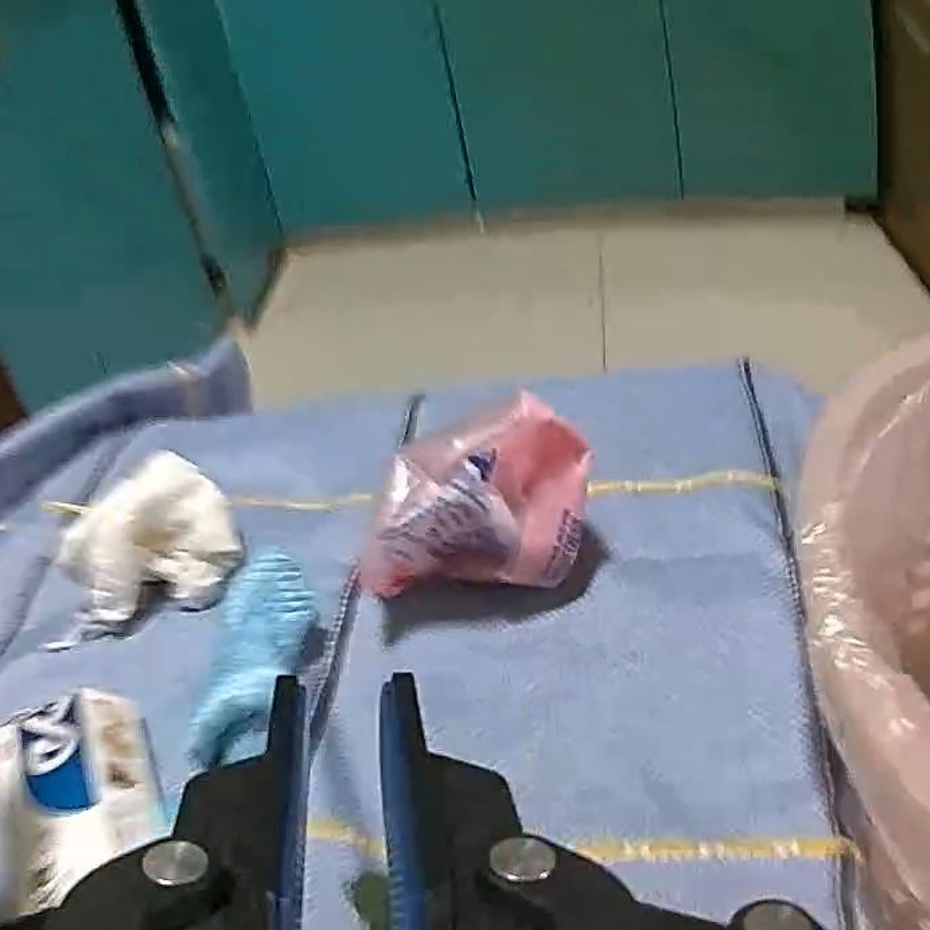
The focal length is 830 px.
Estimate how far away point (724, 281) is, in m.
1.307
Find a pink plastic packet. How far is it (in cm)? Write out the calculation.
Location: (483, 516)
Endpoints: (381, 501), (587, 488)
Size in the image = √((587 - 381)² + (501 - 488)²) = 206 px
Actual size ≈ 7.2 cm
Distance from the camera = focal length · actual size / size in the image = 830 · 7.2 / 206 = 29.0 cm
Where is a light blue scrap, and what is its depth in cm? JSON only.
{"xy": [255, 650], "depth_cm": 27.7}
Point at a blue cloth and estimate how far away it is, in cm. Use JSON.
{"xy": [604, 697], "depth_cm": 25.3}
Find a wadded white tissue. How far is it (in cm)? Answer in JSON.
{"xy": [154, 543], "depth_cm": 33.7}
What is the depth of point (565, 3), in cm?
129.0
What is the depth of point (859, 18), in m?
1.130
